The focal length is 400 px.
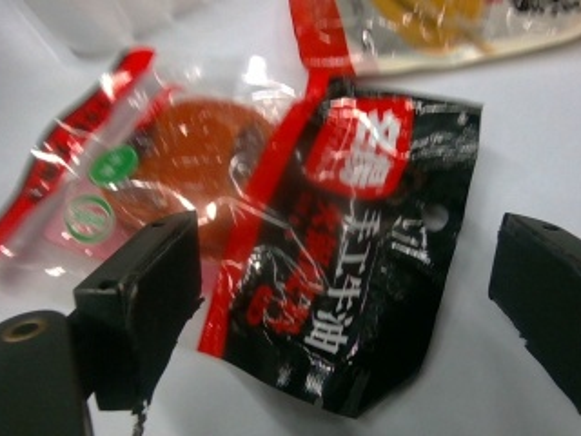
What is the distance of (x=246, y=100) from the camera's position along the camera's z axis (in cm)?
16.6

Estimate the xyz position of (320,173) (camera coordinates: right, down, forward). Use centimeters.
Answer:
(1.0, -1.5, 12.9)

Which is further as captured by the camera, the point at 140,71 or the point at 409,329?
the point at 140,71

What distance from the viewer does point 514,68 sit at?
0.537 feet

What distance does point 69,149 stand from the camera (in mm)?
150

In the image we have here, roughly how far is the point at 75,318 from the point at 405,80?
151 millimetres

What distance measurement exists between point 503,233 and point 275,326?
0.062 m

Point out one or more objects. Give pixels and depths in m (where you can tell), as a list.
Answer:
- clear red packet [158, 173]
- black-and-red snack packet [358, 282]: 0.109 m

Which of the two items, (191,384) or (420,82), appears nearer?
(191,384)

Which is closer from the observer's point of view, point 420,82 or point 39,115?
point 420,82

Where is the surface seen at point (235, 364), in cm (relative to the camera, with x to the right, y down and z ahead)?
(-1.5, 4.1, 11.0)

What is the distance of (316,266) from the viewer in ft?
0.374

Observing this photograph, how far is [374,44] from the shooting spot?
6.51 inches

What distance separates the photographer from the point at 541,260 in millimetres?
76

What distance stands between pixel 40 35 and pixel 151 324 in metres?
0.238

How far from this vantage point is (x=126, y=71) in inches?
6.89

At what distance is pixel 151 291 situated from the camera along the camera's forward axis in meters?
0.073

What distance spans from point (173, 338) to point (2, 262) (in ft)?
0.288
